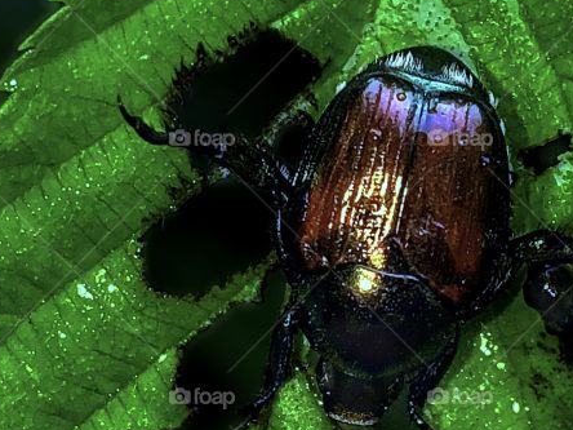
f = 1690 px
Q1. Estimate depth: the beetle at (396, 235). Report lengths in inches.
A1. Roughly 2.0 inches.

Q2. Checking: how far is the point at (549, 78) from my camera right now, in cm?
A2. Roughly 4.6 centimeters.

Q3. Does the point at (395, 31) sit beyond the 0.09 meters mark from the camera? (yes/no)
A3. No.

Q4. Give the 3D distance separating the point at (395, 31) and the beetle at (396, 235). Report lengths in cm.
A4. Roughly 0.6 centimeters.

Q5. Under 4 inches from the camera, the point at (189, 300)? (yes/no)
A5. Yes.

